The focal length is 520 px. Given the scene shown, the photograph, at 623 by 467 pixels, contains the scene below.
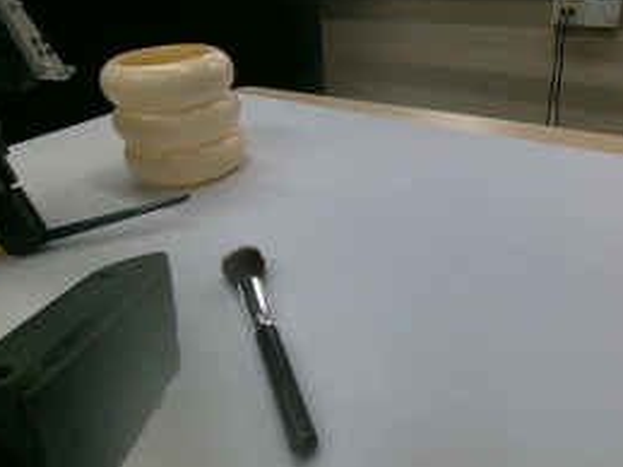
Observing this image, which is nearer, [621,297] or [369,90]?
[621,297]

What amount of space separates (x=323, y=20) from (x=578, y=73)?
841 millimetres

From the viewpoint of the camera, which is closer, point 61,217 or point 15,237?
point 15,237

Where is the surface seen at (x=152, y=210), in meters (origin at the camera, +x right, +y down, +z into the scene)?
(-0.114, -0.017, 0.401)

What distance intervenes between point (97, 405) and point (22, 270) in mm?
334

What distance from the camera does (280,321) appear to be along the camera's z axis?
283mm

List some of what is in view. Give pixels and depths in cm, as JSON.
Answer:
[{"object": "makeup brush", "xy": [270, 352], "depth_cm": 24.8}, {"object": "cup", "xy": [171, 116], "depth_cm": 41.6}]

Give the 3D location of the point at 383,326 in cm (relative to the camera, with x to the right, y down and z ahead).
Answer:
(3.8, 4.8, 26.8)

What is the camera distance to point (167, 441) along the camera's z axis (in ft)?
0.741

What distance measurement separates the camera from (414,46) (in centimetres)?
159.6

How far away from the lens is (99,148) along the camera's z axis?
565mm

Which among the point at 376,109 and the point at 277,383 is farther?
the point at 376,109

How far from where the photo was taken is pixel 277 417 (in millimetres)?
227

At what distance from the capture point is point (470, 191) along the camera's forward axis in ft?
1.260

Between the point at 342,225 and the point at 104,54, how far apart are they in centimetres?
84.7

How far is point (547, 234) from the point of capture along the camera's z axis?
1.052 ft

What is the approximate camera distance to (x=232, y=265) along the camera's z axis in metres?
0.313

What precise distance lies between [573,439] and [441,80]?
1.538 meters
